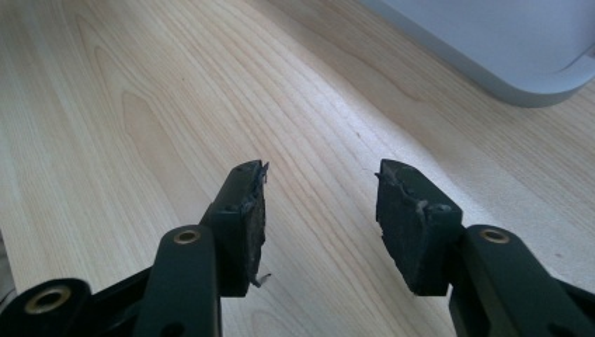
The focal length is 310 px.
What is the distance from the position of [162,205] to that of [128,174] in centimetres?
3.6

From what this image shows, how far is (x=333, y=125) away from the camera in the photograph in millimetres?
162

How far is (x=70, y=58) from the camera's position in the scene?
24.3cm

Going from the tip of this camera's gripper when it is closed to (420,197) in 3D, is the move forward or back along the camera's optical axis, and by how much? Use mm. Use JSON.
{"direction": "back", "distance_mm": 36}

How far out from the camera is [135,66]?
0.219 m

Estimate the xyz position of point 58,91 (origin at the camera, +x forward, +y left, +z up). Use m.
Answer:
(0.236, 0.186, 0.059)

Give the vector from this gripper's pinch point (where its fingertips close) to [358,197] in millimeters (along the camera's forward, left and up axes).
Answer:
(36, -21, -8)

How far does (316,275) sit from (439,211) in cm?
8.7

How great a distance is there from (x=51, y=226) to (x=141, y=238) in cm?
7.4

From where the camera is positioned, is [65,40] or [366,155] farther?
[65,40]

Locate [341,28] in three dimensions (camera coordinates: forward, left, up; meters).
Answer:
(0.178, -0.026, 0.082)

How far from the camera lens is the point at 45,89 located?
241mm

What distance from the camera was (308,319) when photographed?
13.9 centimetres

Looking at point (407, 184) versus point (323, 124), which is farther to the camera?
point (323, 124)

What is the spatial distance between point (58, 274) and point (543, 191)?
10.38 inches

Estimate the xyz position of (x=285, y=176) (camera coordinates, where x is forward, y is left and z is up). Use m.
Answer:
(0.162, 0.006, -0.004)

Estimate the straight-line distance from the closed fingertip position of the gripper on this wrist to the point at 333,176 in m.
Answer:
0.043

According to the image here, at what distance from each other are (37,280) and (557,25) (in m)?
0.314

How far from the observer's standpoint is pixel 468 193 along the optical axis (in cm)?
13.5

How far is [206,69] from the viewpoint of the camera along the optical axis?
0.199 meters

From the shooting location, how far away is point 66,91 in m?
0.233

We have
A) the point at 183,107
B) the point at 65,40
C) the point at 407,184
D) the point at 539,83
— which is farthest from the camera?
the point at 65,40

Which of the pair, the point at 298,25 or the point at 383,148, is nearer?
the point at 383,148

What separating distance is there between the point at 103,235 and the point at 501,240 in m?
0.203

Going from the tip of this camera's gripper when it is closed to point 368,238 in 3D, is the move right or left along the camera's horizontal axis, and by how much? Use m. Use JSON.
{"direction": "right", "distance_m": 0.024}

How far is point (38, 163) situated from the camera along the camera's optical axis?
219 millimetres

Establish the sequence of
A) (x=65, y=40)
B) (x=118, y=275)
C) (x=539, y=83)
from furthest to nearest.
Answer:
(x=65, y=40)
(x=118, y=275)
(x=539, y=83)
